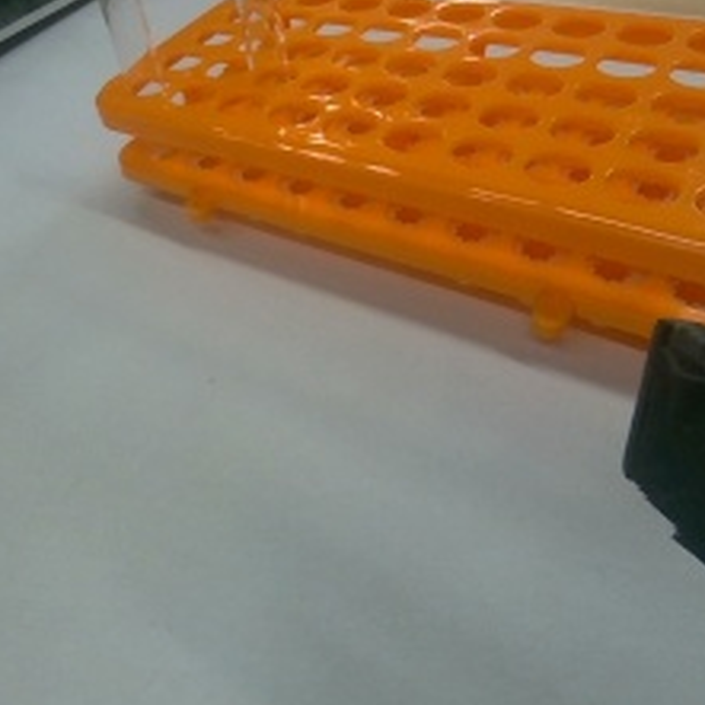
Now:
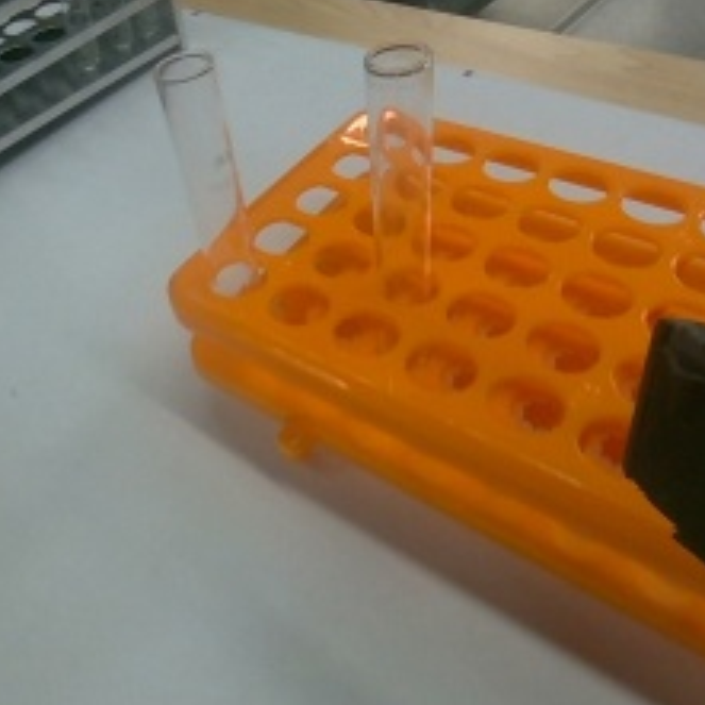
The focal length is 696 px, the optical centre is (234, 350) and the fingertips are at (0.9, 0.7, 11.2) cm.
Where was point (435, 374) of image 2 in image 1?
[287, 117]
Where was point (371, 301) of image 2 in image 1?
[247, 87]
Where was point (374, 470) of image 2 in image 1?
[260, 217]
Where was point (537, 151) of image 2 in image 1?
out of view
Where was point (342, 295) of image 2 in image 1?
[230, 87]
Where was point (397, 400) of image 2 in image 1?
[261, 135]
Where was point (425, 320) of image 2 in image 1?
[286, 91]
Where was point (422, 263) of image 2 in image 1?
[284, 61]
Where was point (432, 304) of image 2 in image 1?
[291, 82]
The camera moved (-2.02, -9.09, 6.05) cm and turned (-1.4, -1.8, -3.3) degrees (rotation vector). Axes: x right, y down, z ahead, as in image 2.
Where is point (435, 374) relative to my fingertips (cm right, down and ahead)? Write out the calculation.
Match in image 1: (287, 117)
Lens distortion: small
Corrected for the turn = (287, 117) rotated by (1.4, 1.8, 3.3) degrees = (324, 101)
Parallax in y = 101 - 374 = -273 px
Pixels from centre = 101 - 350 = -249 px
Depth = (focal length · move down - pixels from centre · move ahead) / parallax = (696 · (-9.09) - (-249) · 6.05) / (-273) = (-6326.64 - (-1506.45)) / (-273) = -4820.19 / (-273) = 17.7 cm
Right of the camera = (x - centre x) · depth / focal length = (435 - 234) · 17.7 / 696 = 5.1 cm
Down from the camera = (y - centre y) · depth / focal length = (374 - 350) · 17.7 / 696 = 0.6 cm
From the fingertips = (right, down, depth) - fingertips = (5.1, 0.6, 17.7) - (0.9, 0.7, 11.2) = (4.2, -0.1, 6.5) cm
Between the fingers? no
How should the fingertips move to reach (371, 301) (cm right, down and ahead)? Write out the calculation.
Match in image 1: (247, 87)
Lens distortion: small
Corrected for the turn = (247, 87) rotated by (1.4, 1.8, 3.3) degrees = (285, 69)
Parallax in y = 69 - 301 = -232 px
Pixels from centre = 69 - 350 = -281 px
Depth = (focal length · move down - pixels from centre · move ahead) / parallax = (696 · (-9.09) - (-281) · 6.05) / (-232) = (-6326.64 - (-1700.05)) / (-232) = -4626.59 / (-232) = 19.9 cm
Right of the camera = (x - centre x) · depth / focal length = (371 - 234) · 19.9 / 696 = 3.9 cm
Down from the camera = (y - centre y) · depth / focal length = (301 - 350) · 19.9 / 696 = -1.4 cm
From the fingertips = (right, down, depth) - fingertips = (3.9, -1.4, 19.9) - (0.9, 0.7, 11.2) = (3.0, -2.1, 8.7) cm
Between the fingers? no
